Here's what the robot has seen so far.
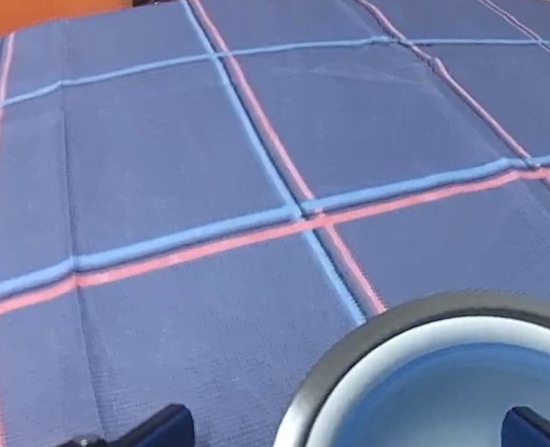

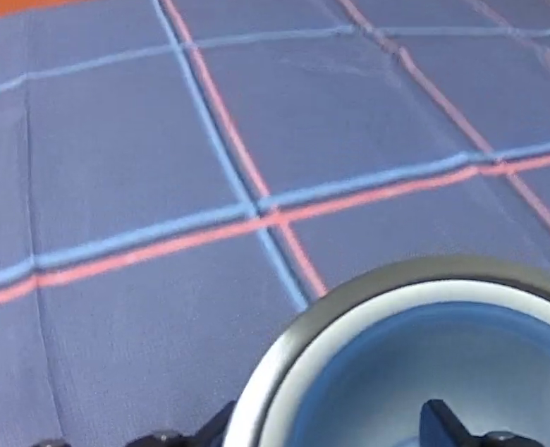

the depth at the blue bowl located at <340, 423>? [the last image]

0.130 metres

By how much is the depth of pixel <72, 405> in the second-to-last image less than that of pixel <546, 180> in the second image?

0.120 metres

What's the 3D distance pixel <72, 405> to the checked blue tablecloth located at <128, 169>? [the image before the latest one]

0.128 metres

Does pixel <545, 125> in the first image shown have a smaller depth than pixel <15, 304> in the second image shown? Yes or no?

No

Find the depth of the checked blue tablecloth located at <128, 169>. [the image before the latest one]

0.260 metres

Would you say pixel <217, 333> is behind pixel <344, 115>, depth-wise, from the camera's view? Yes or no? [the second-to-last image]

No

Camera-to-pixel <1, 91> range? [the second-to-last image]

0.314 metres

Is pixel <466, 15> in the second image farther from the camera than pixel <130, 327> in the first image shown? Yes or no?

Yes

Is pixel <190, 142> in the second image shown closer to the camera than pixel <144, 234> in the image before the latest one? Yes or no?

No

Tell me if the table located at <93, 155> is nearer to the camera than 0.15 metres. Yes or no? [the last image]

No

